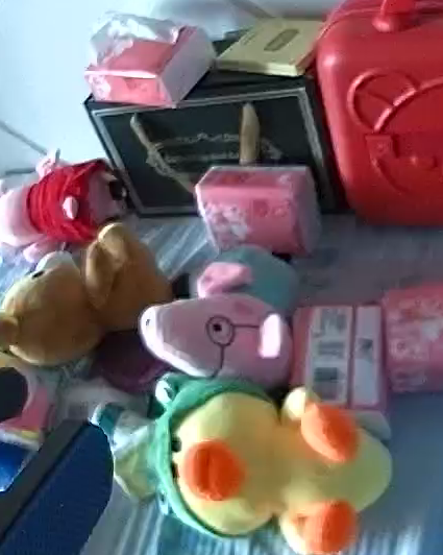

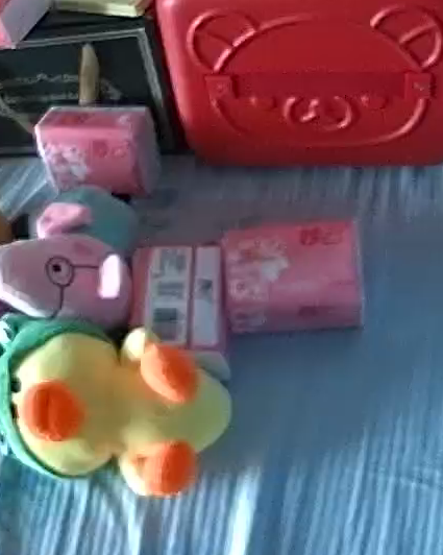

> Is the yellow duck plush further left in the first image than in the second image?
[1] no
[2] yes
[1] no
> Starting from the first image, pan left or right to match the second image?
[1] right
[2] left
[1] right
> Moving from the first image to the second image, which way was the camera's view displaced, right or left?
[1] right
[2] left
[1] right
